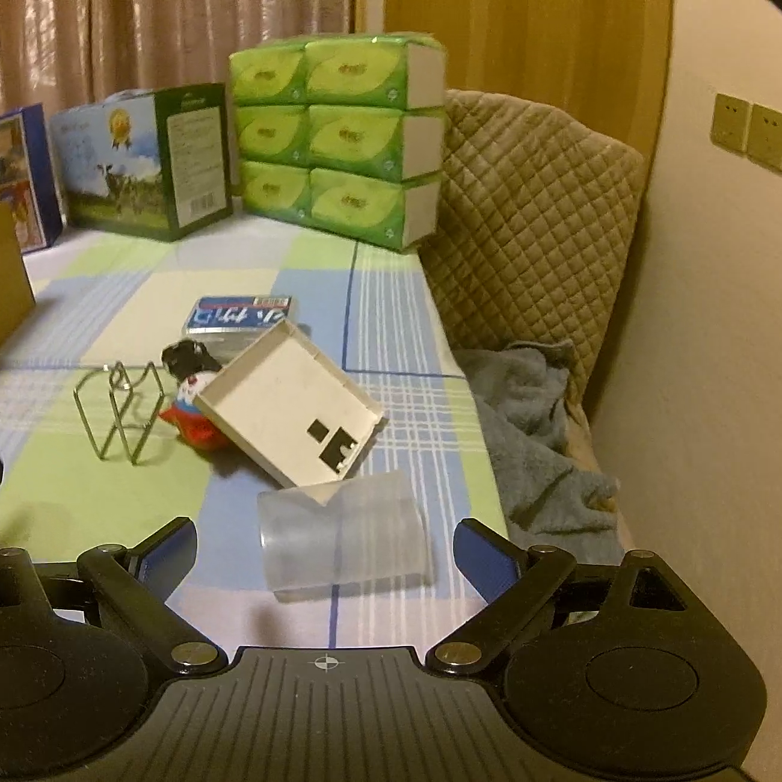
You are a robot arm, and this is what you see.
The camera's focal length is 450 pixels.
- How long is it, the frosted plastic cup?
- 3.0 inches or so.
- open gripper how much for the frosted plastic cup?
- 1.9 inches or so.
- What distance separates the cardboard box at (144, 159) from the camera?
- It's about 17.9 inches away.
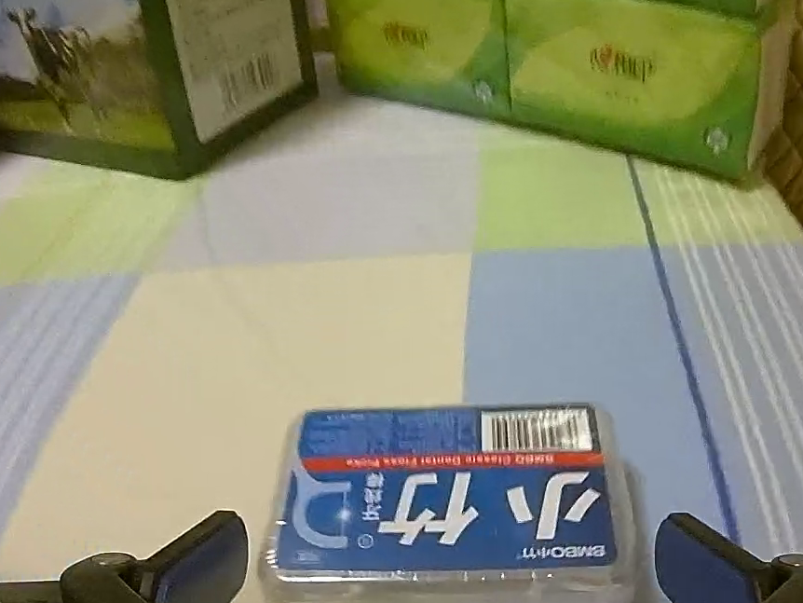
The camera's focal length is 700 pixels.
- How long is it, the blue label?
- 2.9 inches or so.
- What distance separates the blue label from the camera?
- It's about 6.2 inches away.
